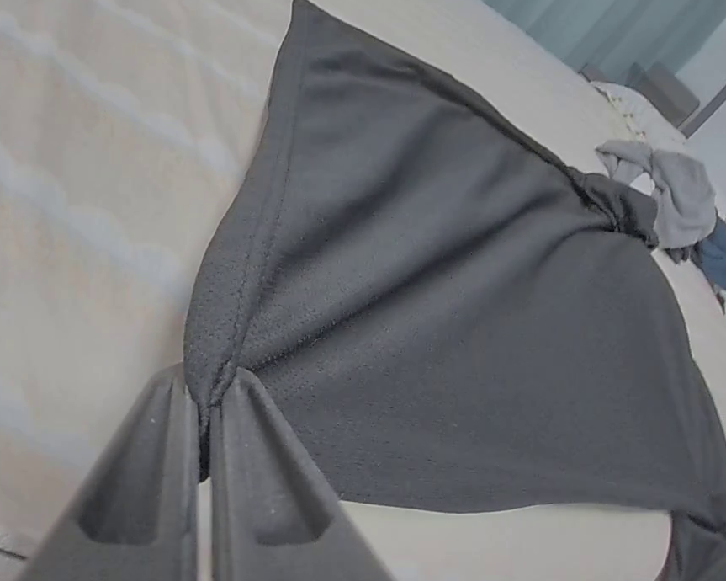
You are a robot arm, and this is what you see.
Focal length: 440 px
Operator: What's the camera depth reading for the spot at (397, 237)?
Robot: 0.238 m
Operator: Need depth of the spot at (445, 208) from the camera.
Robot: 0.285 m
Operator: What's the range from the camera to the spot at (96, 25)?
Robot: 0.183 m
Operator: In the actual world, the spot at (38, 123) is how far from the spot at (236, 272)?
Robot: 0.110 m
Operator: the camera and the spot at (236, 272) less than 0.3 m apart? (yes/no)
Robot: yes
